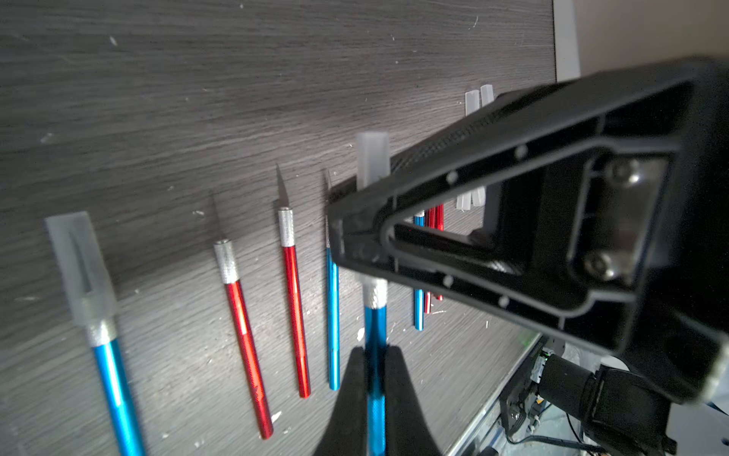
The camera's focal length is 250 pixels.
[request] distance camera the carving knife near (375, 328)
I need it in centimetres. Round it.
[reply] The depth is 8 cm.
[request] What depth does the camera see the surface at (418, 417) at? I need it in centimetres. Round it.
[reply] Its depth is about 6 cm.
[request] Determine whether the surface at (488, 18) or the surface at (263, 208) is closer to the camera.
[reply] The surface at (263, 208) is closer.
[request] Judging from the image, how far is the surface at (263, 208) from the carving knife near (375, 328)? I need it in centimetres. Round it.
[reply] ~9 cm
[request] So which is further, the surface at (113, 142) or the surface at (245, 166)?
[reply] The farther one is the surface at (245, 166).
